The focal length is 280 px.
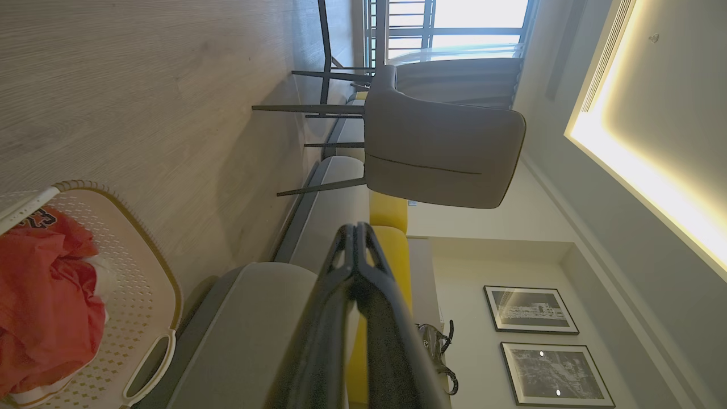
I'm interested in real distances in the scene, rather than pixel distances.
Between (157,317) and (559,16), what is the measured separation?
4165 mm

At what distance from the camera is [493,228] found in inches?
115.56

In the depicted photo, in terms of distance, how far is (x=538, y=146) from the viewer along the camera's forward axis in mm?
3532

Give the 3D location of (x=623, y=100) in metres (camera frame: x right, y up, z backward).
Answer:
(2.156, 0.775, -2.184)

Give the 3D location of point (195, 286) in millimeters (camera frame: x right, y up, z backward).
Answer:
(-436, -240, -717)

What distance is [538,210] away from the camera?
10.290ft

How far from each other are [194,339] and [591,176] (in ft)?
11.323

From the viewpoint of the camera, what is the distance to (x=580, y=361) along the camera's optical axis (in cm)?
220.7

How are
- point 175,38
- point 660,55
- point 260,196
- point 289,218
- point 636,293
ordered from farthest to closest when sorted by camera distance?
1. point 636,293
2. point 660,55
3. point 289,218
4. point 260,196
5. point 175,38

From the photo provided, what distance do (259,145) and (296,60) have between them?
640mm

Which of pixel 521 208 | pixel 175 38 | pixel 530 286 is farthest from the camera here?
pixel 521 208

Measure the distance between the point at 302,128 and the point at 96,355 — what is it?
1.317m

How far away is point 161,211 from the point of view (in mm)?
607

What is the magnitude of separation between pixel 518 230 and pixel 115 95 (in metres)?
3.241

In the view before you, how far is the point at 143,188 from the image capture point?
1.839 feet

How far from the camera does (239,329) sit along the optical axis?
1.948ft

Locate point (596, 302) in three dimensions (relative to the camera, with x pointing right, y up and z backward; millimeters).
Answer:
(2127, -979, -2420)

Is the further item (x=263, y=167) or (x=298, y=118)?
(x=298, y=118)

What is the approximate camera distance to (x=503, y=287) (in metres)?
2.774

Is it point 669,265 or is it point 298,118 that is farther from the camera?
point 669,265

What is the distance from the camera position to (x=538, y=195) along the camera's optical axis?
3314 mm

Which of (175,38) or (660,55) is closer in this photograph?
(175,38)

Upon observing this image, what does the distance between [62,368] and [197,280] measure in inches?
15.00
